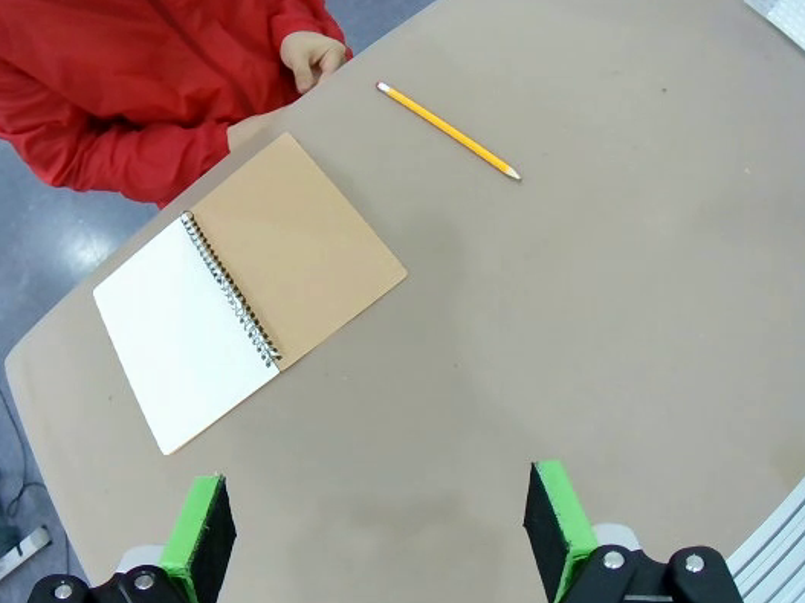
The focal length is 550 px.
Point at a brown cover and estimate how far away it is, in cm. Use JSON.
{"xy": [298, 243], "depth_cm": 51.2}
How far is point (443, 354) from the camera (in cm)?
44.1
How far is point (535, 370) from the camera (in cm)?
41.4
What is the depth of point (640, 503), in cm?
35.6
